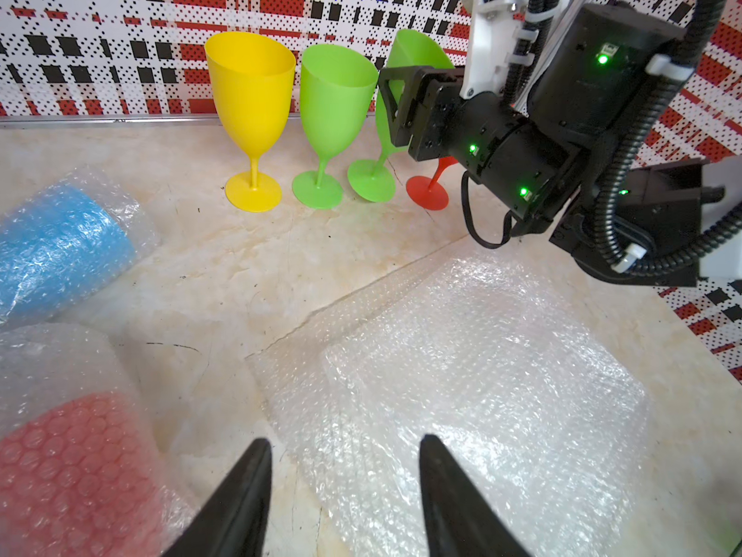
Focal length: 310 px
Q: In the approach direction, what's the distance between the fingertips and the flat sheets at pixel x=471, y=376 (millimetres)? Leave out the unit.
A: 201
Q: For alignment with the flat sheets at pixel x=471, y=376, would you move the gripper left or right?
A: right
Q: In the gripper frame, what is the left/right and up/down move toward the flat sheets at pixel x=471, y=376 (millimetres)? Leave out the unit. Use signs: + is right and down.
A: (143, 164)
